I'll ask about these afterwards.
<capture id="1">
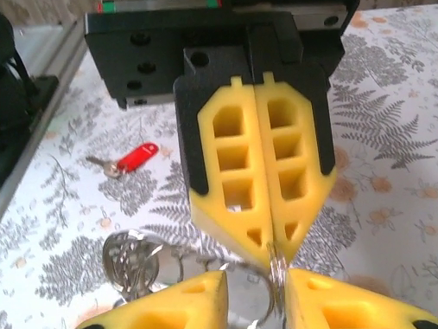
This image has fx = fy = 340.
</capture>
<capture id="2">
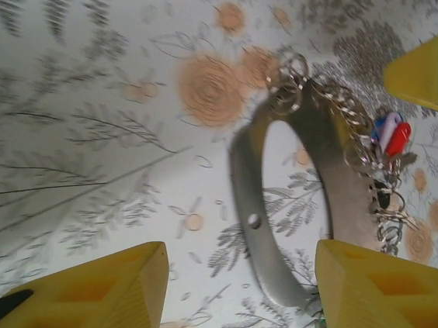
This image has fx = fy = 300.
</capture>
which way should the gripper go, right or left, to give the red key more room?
left
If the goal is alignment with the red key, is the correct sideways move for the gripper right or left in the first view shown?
left
